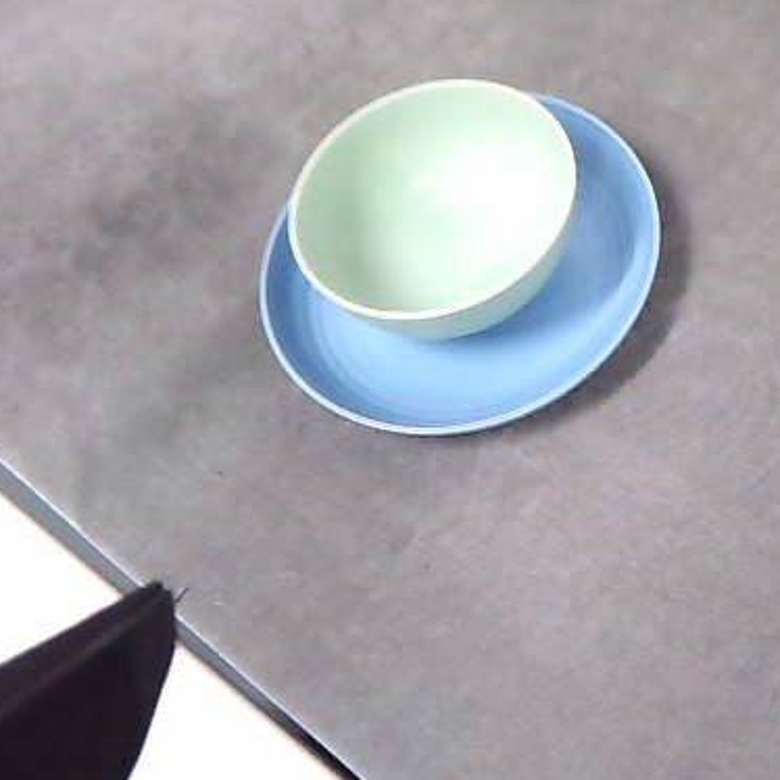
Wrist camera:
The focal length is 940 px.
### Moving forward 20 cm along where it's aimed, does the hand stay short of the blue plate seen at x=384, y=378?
yes

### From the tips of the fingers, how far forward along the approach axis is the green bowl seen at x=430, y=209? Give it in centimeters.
~37.3 cm

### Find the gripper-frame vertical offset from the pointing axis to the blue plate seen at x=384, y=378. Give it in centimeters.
down by 8.8 cm

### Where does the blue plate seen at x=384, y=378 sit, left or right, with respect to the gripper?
left

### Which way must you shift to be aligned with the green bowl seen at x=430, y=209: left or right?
left

